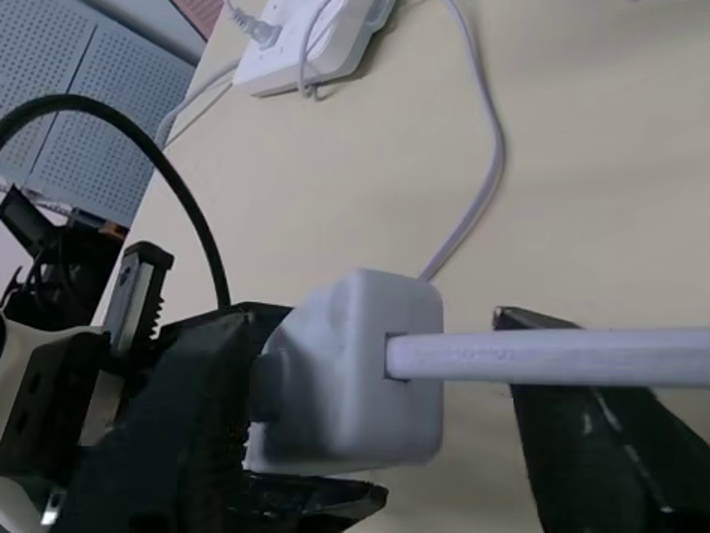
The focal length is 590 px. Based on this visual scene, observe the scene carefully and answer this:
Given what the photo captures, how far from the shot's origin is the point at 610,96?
232 millimetres

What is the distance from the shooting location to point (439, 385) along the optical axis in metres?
0.091

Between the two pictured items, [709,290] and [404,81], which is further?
[404,81]

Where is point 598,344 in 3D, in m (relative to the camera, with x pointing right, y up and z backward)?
(0.027, -0.009, -0.069)

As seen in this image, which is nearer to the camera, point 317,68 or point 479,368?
point 479,368

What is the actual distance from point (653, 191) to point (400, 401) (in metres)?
0.158

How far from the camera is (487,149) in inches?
10.64

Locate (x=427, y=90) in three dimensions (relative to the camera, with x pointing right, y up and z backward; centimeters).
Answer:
(3.8, 9.4, -32.3)

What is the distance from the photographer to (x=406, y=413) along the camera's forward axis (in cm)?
8.6

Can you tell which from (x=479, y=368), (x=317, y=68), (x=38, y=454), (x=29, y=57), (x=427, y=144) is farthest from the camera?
(x=29, y=57)

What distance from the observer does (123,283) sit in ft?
0.596

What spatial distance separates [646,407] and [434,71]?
11.21 inches

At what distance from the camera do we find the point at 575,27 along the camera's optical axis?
0.257 metres

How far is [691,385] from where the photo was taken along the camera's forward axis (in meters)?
0.066

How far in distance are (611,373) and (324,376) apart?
0.039 metres

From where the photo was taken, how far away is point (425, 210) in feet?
0.934

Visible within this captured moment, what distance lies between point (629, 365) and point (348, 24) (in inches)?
13.96

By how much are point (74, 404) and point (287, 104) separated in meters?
0.348

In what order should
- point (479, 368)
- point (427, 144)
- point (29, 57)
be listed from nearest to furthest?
point (479, 368) < point (427, 144) < point (29, 57)

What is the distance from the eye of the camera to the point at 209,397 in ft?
0.229

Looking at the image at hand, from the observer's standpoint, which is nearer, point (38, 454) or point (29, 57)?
point (38, 454)

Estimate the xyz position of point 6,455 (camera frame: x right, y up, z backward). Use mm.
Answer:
(-89, -48, -144)

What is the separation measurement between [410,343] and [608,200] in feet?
0.522
